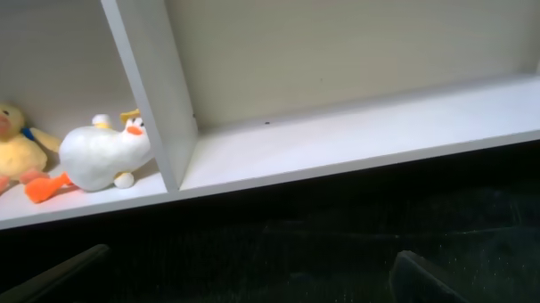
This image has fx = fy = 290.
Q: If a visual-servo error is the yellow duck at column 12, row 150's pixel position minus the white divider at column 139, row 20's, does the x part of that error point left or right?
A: Left.
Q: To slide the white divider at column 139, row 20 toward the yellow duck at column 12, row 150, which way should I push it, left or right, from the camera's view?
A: Left.
